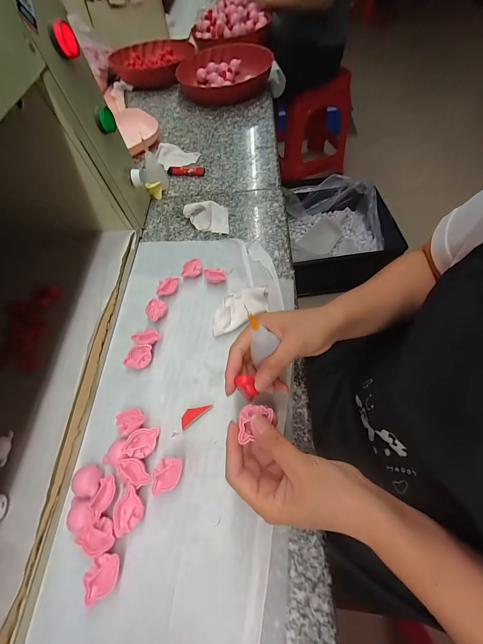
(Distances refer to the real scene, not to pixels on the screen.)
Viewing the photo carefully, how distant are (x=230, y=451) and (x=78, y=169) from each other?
0.39 metres

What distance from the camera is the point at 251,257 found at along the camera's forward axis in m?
0.40

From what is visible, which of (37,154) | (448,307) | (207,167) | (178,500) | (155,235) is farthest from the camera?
(207,167)

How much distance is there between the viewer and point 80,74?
0.30 metres

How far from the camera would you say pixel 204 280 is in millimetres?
373

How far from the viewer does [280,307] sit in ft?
1.12

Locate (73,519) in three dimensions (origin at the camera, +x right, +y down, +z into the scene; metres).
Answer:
(-0.160, 0.189, 0.245)

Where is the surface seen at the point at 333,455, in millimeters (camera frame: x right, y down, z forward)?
(107, 156, 300)

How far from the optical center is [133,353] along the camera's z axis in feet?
1.05

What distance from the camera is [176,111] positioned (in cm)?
66.5

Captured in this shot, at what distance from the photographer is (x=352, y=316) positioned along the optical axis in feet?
0.86

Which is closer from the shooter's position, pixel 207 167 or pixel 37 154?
pixel 37 154

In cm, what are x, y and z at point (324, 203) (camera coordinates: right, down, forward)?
(41.1, -58.5, 127.7)

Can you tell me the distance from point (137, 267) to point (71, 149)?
161 mm

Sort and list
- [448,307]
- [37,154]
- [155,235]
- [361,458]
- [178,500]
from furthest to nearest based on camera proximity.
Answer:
[155,235] → [37,154] → [361,458] → [178,500] → [448,307]

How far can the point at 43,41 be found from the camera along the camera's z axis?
258 millimetres

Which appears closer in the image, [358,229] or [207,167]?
[207,167]

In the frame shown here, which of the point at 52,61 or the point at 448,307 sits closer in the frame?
the point at 448,307

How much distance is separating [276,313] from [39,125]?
34.0cm

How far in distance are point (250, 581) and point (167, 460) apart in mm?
122

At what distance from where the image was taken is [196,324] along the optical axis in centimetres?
34.6

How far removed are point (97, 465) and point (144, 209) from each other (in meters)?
0.40

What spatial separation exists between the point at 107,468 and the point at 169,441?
67mm
